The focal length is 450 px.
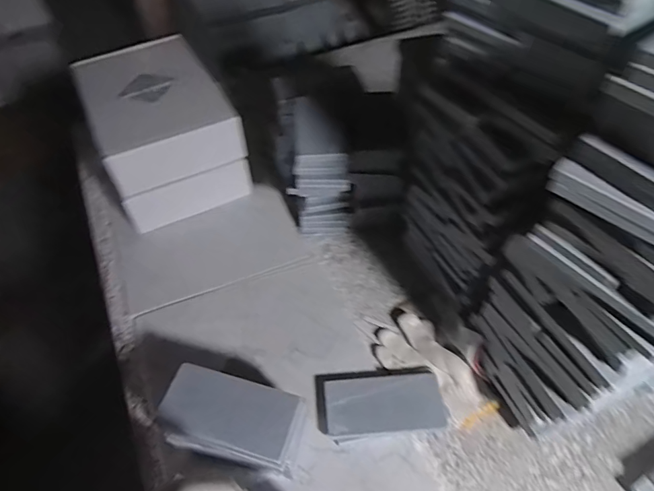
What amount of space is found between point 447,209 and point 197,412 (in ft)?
1.278

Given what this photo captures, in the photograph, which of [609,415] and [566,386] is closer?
[566,386]

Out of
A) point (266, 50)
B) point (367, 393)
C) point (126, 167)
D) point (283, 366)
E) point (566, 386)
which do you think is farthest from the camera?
point (266, 50)

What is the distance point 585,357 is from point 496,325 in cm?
11.9

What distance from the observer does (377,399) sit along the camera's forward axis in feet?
1.923

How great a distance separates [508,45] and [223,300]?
0.513m

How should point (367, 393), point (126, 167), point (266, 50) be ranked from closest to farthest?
point (367, 393) < point (126, 167) < point (266, 50)

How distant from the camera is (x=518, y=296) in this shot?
0.502m

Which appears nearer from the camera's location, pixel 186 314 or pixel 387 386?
pixel 387 386

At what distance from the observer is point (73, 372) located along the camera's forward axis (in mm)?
1644

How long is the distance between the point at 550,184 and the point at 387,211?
1.298ft

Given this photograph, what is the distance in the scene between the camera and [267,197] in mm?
881

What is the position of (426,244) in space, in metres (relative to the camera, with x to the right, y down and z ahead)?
(0.144, 0.000, 0.670)

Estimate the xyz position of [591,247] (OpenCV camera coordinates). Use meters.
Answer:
(0.220, 0.003, 0.388)

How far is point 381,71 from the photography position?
1.214 meters

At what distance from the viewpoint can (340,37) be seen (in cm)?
190.1

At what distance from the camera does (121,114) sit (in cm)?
83.9

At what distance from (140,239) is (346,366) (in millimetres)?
443

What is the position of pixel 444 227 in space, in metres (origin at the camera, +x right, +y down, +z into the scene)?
(0.155, -0.023, 0.612)

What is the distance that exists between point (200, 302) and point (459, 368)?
403 millimetres

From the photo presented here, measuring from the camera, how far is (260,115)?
1.220m

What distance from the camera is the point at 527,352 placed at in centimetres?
51.8

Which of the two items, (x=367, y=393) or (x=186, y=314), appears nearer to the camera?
(x=367, y=393)
